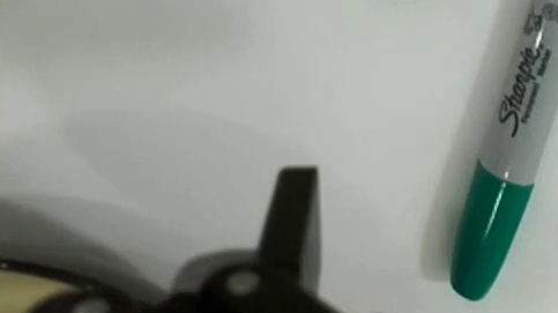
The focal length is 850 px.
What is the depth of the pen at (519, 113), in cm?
27.8
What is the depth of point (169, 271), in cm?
31.6
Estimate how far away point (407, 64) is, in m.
0.290
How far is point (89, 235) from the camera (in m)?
0.309
